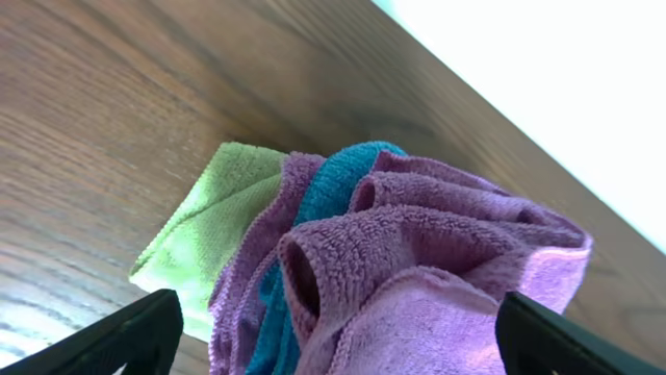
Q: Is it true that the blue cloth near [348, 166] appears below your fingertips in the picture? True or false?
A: false
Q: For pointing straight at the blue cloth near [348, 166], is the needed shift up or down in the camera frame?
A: up
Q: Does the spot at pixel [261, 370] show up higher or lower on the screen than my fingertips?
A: lower
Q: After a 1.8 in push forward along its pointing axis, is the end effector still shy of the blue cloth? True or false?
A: true
